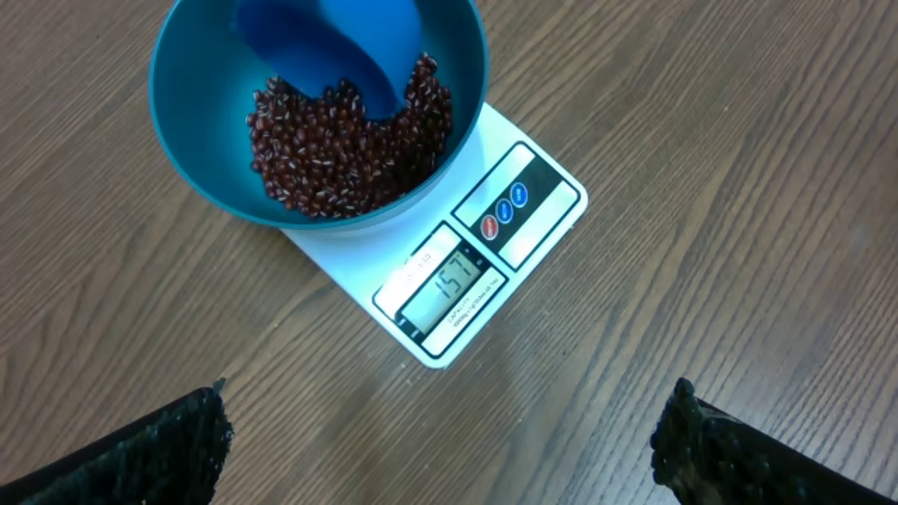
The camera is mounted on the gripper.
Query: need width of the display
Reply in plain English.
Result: 2.2 centimetres, roughly.
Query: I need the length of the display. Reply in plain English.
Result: I'd say 5.2 centimetres.
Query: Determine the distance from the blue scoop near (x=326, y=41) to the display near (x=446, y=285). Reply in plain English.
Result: That's roughly 14.9 centimetres.
